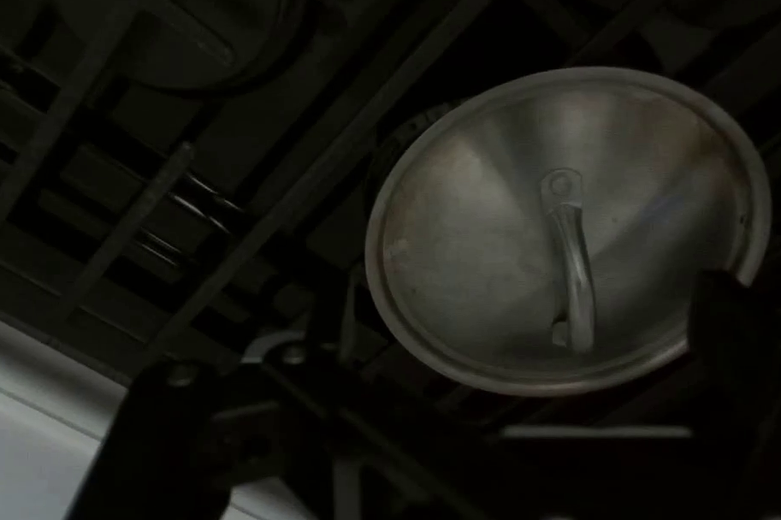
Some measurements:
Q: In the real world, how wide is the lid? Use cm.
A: 18.5
